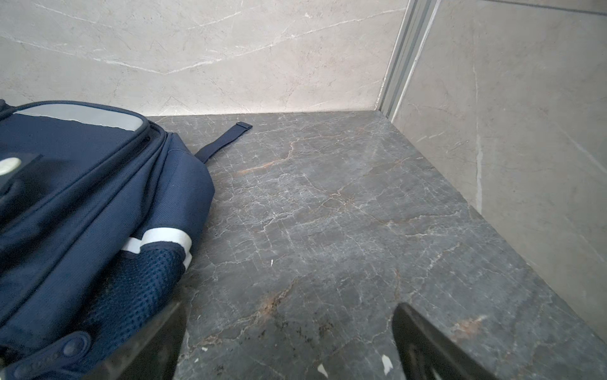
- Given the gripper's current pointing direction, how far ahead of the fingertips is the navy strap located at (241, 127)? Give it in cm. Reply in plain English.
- Roughly 31.1 cm ahead of the tips.
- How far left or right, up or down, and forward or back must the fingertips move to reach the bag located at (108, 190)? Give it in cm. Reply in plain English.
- Approximately 14.2 cm to the left, 1.2 cm up and 8.9 cm forward.
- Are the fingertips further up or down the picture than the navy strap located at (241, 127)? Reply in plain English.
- The fingertips are further down in the picture.
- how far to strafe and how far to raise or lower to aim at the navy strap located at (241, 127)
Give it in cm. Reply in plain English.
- The offset is 8.3 cm to the left and 1.2 cm up.
